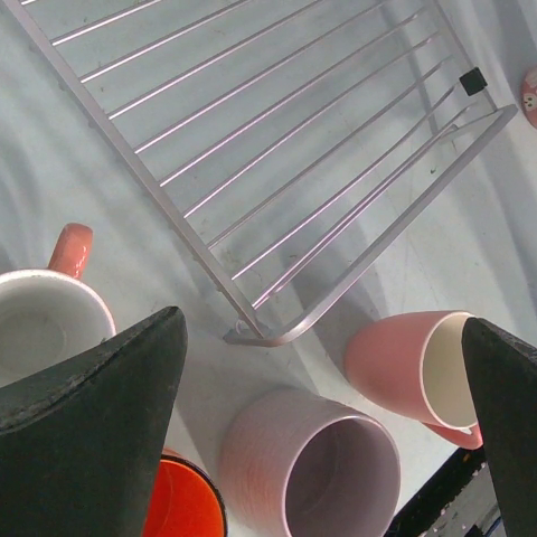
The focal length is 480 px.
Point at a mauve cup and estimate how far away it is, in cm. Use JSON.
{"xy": [314, 471], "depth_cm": 37.2}
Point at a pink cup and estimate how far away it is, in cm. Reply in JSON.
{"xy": [415, 364], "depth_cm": 31.5}
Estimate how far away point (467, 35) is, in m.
0.53
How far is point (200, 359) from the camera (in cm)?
33.7
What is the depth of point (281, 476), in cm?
27.3
